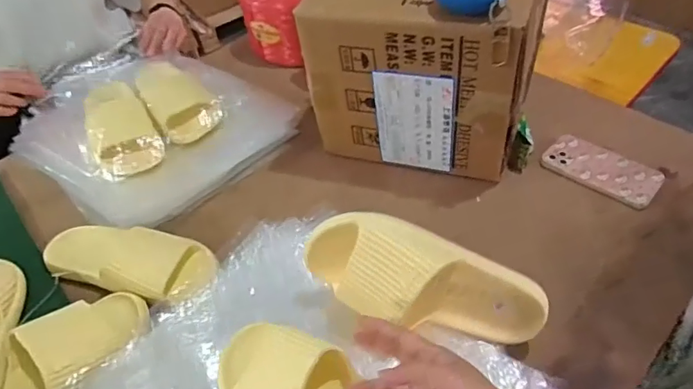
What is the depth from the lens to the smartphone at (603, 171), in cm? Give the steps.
Edge pixels: (547, 148), (656, 193)
Real size across the view ≈ 17.6 cm
Size in the image = √((656 − 547)² + (193 − 148)²) = 118 px
Focal length ≈ 480 px
Depth = focal length × real size / size in the image = 480 × 17.6 / 118 = 71.6 cm
